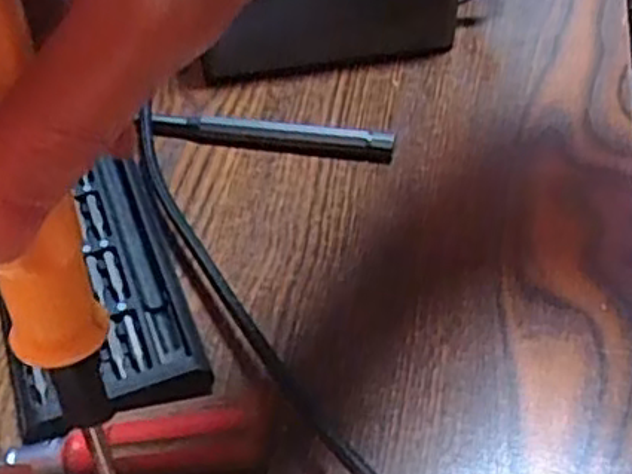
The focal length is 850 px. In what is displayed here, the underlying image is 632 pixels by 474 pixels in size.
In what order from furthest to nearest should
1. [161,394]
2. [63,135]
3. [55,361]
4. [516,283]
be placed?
1. [516,283]
2. [161,394]
3. [55,361]
4. [63,135]

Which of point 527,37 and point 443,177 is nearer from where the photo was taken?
point 443,177

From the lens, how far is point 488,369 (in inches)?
11.91

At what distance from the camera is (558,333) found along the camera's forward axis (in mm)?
311

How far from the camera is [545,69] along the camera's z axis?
417mm

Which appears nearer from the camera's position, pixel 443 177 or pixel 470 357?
pixel 470 357

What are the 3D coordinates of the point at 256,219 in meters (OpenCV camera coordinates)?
(-0.025, -0.007, 0.361)

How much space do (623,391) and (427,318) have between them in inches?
2.90

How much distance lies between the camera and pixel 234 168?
38.2 centimetres

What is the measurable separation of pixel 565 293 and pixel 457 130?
0.335 feet

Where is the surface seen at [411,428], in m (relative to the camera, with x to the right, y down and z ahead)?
(0.033, 0.066, 0.288)

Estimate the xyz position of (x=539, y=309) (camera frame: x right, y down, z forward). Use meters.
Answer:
(0.084, 0.028, 0.319)

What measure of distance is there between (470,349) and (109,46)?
0.210 metres

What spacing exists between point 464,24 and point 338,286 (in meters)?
0.186

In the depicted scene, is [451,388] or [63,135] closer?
[63,135]

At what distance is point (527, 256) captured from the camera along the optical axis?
0.337 m

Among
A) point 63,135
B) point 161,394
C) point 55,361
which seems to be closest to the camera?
point 63,135

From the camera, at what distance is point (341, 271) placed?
13.28 inches

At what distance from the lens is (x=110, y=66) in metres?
0.134

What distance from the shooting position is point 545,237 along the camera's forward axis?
1.129 feet

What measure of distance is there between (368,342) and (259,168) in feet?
0.353

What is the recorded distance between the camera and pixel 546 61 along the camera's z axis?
421 mm

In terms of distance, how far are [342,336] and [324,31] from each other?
174 mm
